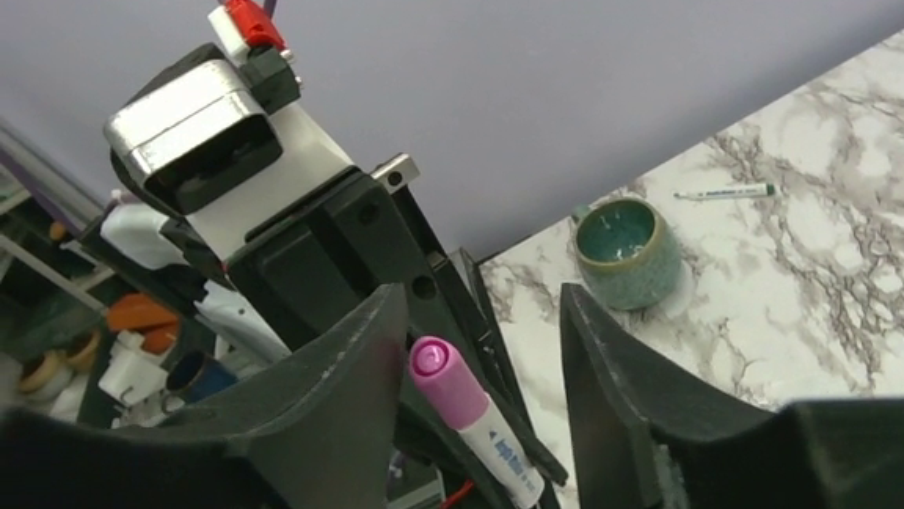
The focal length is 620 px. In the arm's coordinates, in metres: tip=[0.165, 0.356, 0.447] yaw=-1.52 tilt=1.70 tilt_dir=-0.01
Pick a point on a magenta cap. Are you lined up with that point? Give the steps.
Magenta cap: pixel (444, 379)
Spot straight below the gripper: below the image
Offset right in the image: about -0.010 m
Offset up in the image: about -0.018 m, ignoring height (the point only appears above the landing spot because of the viewpoint)
Image right, in the arm's axes = (cos(yaw), sin(yaw)) = (cos(-1.52), sin(-1.52)) = (0.051, -0.999)
Image up, in the arm's axes = (-sin(yaw), cos(yaw)) = (0.999, 0.051)
Move = offset right * image right + offset up * image up = -0.010 * (0.051, -0.999) + (-0.018) * (0.999, 0.051) = (-0.018, 0.009) m
New position = tip + move = (0.165, 0.356) + (-0.018, 0.009) = (0.147, 0.365) m
Distance to move = sqrt((-0.018)^2 + 0.009^2) = 0.02012 m
Lined up (within 0.02 m)? 0.02012 >= 0.02, so no
